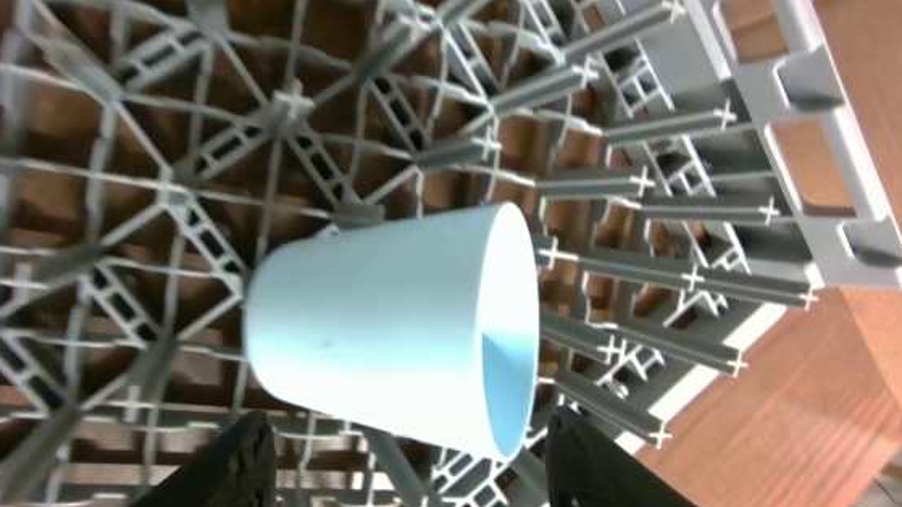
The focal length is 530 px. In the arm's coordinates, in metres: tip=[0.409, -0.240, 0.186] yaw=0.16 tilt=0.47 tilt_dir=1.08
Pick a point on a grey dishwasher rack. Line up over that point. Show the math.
Grey dishwasher rack: at (129, 134)
Spot straight below the gripper: (341, 374)
Error right in the picture ≈ -0.076 m
Error up in the picture ≈ 0.084 m
Picture right, in the arm's axes = (cos(yaw), sin(yaw)) = (cos(0.16), sin(0.16)) = (0.987, 0.159)
Picture up, in the arm's axes = (-sin(yaw), cos(yaw)) = (-0.159, 0.987)
Move = error right × picture right + error up × picture up = -0.076 × (0.987, 0.159) + 0.084 × (-0.159, 0.987) = (-0.088, 0.071) m
Target = tip + move = (0.409, -0.240) + (-0.088, 0.071) = (0.321, -0.169) m
Distance to move = √((-0.088)² + 0.071²) = 0.113 m
Lined up before moving (within 0.02 m)? 0.113 ≥ 0.02, so no
